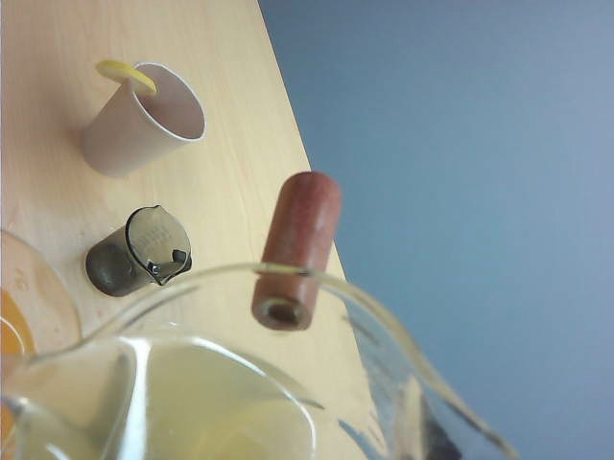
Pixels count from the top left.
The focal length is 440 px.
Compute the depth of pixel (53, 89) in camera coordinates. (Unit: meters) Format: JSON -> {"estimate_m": 0.391}
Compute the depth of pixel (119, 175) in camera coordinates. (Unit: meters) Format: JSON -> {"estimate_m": 0.408}
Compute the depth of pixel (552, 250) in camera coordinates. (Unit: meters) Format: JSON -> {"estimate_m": 0.579}
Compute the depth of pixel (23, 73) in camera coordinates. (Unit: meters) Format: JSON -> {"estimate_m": 0.373}
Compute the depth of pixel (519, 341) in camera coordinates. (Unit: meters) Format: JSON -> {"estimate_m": 0.587}
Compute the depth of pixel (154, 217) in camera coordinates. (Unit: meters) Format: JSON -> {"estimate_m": 0.354}
